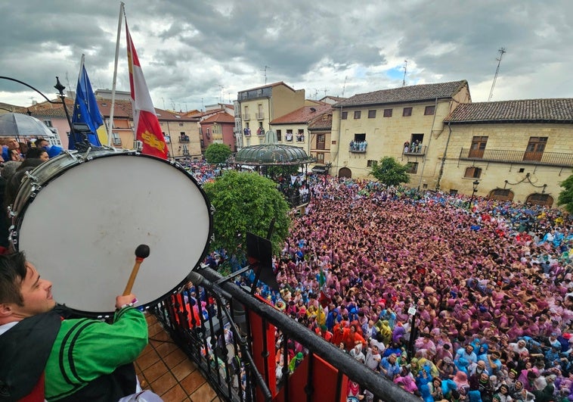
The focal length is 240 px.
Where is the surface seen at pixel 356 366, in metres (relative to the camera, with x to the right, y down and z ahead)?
(0.32, 0.75, 1.08)

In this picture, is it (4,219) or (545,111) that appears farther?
(545,111)

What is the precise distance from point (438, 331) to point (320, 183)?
19978 mm

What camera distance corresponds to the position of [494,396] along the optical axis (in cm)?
473

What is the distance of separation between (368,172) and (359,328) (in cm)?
2446

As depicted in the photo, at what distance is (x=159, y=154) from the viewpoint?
4.12 metres

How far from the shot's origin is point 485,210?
57.2ft

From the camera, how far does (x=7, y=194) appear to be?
7.47 feet

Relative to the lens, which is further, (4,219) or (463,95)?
(463,95)

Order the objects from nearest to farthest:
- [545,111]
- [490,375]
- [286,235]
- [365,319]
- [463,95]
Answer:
1. [490,375]
2. [365,319]
3. [286,235]
4. [545,111]
5. [463,95]

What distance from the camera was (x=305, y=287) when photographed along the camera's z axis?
8.84m

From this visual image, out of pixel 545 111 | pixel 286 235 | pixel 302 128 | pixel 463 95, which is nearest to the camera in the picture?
pixel 286 235

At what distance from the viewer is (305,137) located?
111 ft

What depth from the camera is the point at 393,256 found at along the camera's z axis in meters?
10.6

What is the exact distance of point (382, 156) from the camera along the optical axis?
27359mm

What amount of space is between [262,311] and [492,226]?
17.6 meters

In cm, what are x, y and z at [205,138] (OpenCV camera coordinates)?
(-1676, -1294, 4916)

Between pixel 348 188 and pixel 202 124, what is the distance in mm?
37773

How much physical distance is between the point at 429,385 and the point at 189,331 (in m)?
5.15

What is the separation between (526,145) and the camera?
20.0 metres

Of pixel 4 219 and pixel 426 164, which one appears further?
pixel 426 164

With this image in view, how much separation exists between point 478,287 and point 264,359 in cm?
975

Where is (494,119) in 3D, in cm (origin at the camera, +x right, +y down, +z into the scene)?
(1809, -712, 2078)
